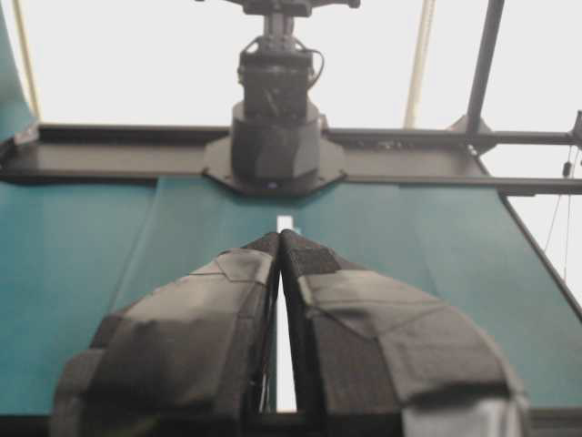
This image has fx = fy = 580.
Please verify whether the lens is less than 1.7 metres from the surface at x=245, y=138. Yes.
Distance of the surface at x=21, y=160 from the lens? About 0.819 metres.
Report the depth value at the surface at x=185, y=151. About 0.851 metres.
